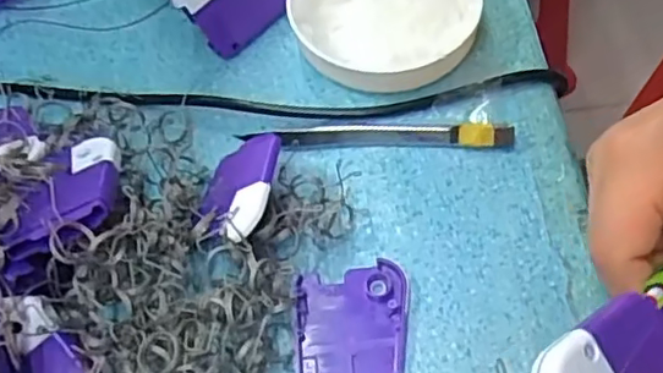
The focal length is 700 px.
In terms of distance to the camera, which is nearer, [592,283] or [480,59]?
[592,283]

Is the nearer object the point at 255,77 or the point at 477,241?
the point at 477,241

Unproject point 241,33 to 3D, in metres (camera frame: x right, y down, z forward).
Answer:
(-0.050, -0.088, 0.409)

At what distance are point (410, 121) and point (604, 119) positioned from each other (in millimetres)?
907

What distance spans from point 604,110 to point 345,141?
3.080 feet

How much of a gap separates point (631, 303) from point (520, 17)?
0.231 meters

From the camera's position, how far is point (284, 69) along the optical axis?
0.408 m

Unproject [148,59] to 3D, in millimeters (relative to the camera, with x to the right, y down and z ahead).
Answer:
(-105, -74, 422)

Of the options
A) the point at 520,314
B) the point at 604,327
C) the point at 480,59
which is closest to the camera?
the point at 604,327

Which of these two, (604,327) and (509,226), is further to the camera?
(509,226)

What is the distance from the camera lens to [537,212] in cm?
34.7

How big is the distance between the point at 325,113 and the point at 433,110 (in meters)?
0.058

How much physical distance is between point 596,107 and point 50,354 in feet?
3.571

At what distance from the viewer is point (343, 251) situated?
0.348 m

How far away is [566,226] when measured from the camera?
34.1 cm

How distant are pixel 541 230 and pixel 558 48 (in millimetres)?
887

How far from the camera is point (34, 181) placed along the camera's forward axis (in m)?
0.319

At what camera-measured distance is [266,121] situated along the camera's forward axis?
388 millimetres

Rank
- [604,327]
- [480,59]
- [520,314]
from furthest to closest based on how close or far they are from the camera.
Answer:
[480,59] → [520,314] → [604,327]

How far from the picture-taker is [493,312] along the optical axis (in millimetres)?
325

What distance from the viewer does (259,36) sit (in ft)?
1.359

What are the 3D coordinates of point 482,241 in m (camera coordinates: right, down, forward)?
(0.076, 0.027, 0.343)

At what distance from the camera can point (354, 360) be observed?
32.0cm
